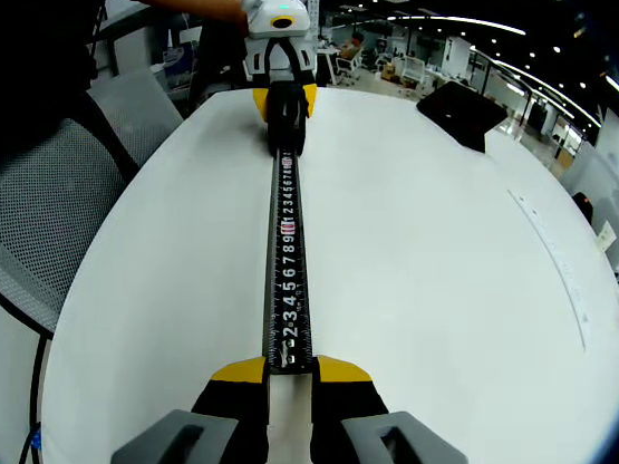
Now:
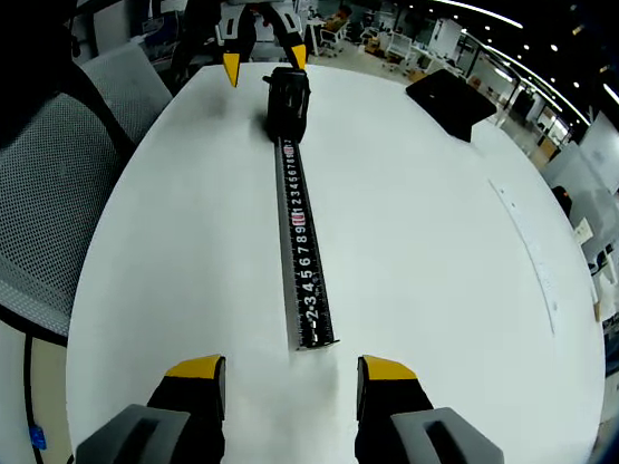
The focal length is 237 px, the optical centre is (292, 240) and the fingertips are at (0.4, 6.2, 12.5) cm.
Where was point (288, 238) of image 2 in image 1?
[273, 247]
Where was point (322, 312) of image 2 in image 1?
[303, 330]
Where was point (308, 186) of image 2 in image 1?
[303, 196]
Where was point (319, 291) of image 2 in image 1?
[301, 306]
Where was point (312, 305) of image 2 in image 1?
[292, 321]
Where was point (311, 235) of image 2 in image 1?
[299, 245]
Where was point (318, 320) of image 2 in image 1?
[296, 339]
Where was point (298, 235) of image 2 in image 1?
[285, 245]
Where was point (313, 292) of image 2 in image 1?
[295, 307]
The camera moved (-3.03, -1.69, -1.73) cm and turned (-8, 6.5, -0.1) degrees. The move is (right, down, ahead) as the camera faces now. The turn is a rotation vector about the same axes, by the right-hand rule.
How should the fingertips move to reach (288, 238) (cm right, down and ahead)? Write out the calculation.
Same point in image 1: (273, 247)
Lens distortion: small
With the camera's turn undone = (273, 247) rotated by (8, -6.5, 0.1) degrees = (245, 214)
Disparity in x = 245 - 288 = -43 px
Pixels from centre = 245 - 292 = -47 px
Depth = (focal length * move right - pixels from centre * move ahead) / disparity = (237 * (-3.03) - (-47) * (-1.73)) / (-43) = (-718.11 - 81.31) / (-43) = -799.42 / (-43) = 18.6 cm
Right of the camera = (x - centre x) * depth / focal length = (288 - 292) * 18.6 / 237 = -0.3 cm
Down from the camera = (y - centre y) * depth / focal length = (238 - 240) * 18.6 / 237 = -0.2 cm
From the fingertips = (right, down, depth) - fingertips = (-0.3, -0.2, 18.6) - (0.4, 6.2, 12.5) = (-0.7, -6.4, 6.1) cm
Between the fingers? no
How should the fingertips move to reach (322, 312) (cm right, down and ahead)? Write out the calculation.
Same point in image 1: (303, 330)
Lens distortion: small
With the camera's turn undone = (303, 330) rotated by (8, -6.5, 0.1) degrees = (276, 294)
Disparity in x = 276 - 322 = -46 px
Pixels from centre = 276 - 292 = -16 px
Depth = (focal length * move right - pixels from centre * move ahead) / disparity = (237 * (-3.03) - (-16) * (-1.73)) / (-46) = (-718.11 - 27.68) / (-46) = -745.79 / (-46) = 16.2 cm
Right of the camera ≈ 2.1 cm
Down from the camera ≈ 5.2 cm
From the fingertips = (right, down, depth) - fingertips = (2.1, 5.2, 16.2) - (0.4, 6.2, 12.5) = (1.7, -1.0, 3.7) cm
Between the fingers? no
